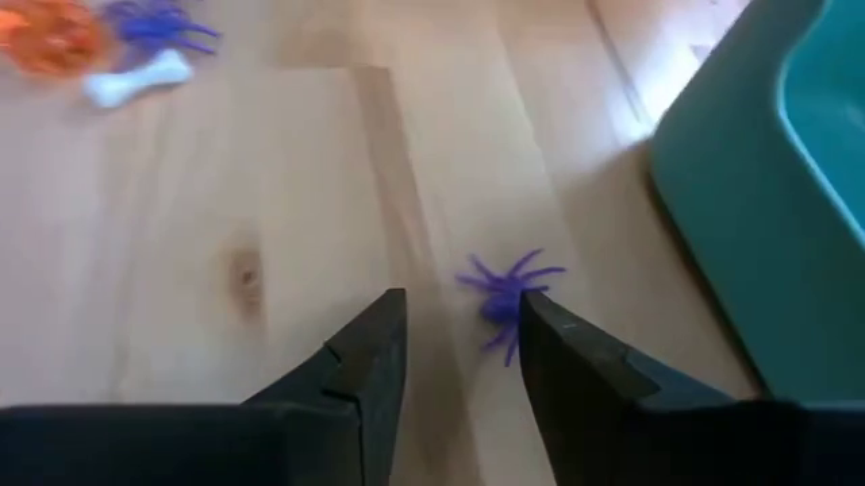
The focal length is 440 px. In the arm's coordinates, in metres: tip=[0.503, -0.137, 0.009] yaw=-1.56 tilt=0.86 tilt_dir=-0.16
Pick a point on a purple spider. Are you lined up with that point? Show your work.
Purple spider: at (506, 301)
Where the gripper would land if lowered vertically: (463, 323)
Error right in the image ≈ 0.012 m
Error up in the image ≈ 0.007 m
Image right, in the arm's axes = (cos(yaw), sin(yaw)) = (cos(-1.56), sin(-1.56)) = (0.011, -1.000)
Image up, in the arm's axes = (-sin(yaw), cos(yaw)) = (1.000, 0.011)
Move = error right × image right + error up × image up = 0.012 × (0.011, -1.000) + 0.007 × (1.000, 0.011) = (0.007, -0.012) m
Goal = tip + move = (0.503, -0.137) + (0.007, -0.012) = (0.510, -0.149) m
Distance to move = √(0.007² + (-0.012)²) = 0.014 m
Lined up (within 0.02 m)? 0.014 < 0.02, so yes
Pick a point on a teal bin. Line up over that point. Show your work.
Teal bin: at (757, 201)
Where the gripper would land if lowered vertically: (463, 323)
Error right in the image ≈ 0.064 m
Error up in the image ≈ 0.022 m
Image right, in the arm's axes = (cos(yaw), sin(yaw)) = (cos(-1.56), sin(-1.56)) = (0.011, -1.000)
Image up, in the arm's axes = (-sin(yaw), cos(yaw)) = (1.000, 0.011)
Move = error right × image right + error up × image up = 0.064 × (0.011, -1.000) + 0.022 × (1.000, 0.011) = (0.023, -0.064) m
Goal = tip + move = (0.503, -0.137) + (0.023, -0.064) = (0.526, -0.201) m
Distance to move = √(0.023² + (-0.064)²) = 0.068 m
Lined up to begin with (within 0.02 m)? 0.068 ≥ 0.02, so no
